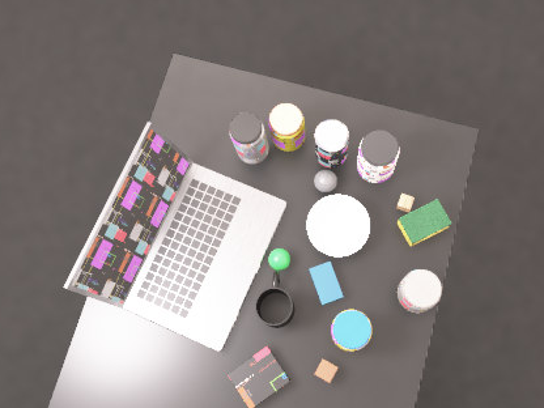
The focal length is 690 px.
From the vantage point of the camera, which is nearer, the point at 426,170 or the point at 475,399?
the point at 426,170

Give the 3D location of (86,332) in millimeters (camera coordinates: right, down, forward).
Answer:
(-368, 256, 1401)

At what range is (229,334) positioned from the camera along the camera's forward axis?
1369mm

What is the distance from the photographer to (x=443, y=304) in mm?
1967

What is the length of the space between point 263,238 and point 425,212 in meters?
0.33

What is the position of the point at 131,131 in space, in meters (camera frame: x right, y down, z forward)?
(-0.436, -0.225, 2.158)

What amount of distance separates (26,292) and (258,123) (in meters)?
1.10

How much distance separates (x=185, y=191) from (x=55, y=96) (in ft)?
3.18

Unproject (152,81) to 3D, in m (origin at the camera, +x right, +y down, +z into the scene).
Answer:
(-0.378, -0.386, 2.191)

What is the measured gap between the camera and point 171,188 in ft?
4.63

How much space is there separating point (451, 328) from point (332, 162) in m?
0.80

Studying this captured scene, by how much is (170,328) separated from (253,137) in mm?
410

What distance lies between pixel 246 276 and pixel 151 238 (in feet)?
0.68

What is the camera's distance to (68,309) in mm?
2049

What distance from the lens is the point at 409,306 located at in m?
1.29

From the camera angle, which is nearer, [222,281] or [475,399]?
[222,281]

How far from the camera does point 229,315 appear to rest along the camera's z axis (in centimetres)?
137.4

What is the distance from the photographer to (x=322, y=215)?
140.6cm

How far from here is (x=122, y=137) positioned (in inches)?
84.87

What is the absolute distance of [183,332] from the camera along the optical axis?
1374mm
